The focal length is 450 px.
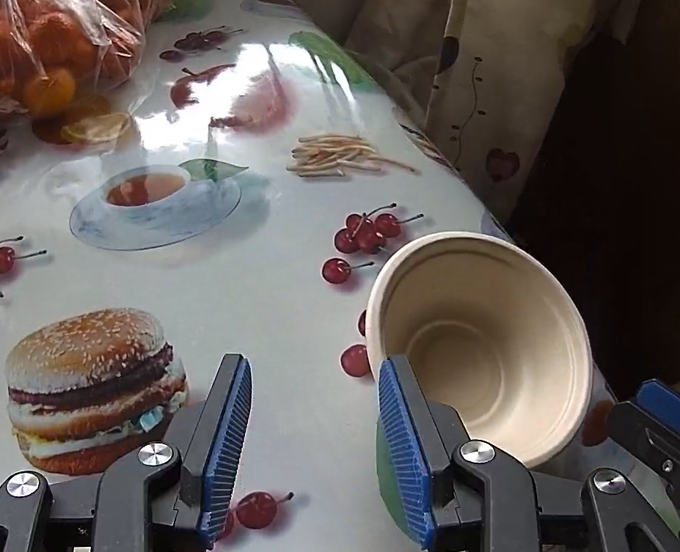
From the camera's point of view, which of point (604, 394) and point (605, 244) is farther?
point (605, 244)

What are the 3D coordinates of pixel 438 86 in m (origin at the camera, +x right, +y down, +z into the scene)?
(0.109, -0.205, 0.452)

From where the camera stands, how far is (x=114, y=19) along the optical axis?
0.278 metres

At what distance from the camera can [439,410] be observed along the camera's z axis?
9.6cm

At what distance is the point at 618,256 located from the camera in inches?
31.39

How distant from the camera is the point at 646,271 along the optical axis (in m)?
0.757

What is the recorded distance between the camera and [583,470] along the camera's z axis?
0.780 ft

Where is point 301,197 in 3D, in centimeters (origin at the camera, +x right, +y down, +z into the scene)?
(-2.5, -5.2, 29.6)

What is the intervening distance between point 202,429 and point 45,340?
6.36 inches

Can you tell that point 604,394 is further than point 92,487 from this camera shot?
Yes

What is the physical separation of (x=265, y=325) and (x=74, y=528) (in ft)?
0.592

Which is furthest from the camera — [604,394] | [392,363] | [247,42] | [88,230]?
[247,42]

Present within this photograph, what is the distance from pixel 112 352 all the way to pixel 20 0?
262mm

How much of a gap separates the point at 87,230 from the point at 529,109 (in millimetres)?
454

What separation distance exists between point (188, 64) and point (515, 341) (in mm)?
338

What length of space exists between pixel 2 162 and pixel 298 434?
0.263m

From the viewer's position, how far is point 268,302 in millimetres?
248

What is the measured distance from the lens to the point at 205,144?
299mm

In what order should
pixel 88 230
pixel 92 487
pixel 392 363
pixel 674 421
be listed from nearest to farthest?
pixel 92 487
pixel 392 363
pixel 674 421
pixel 88 230

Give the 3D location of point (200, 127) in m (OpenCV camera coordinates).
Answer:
(-0.101, -0.109, 0.307)

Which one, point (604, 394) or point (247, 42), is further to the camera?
point (247, 42)

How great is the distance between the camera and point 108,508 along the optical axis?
0.061 m

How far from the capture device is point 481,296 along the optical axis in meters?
0.259
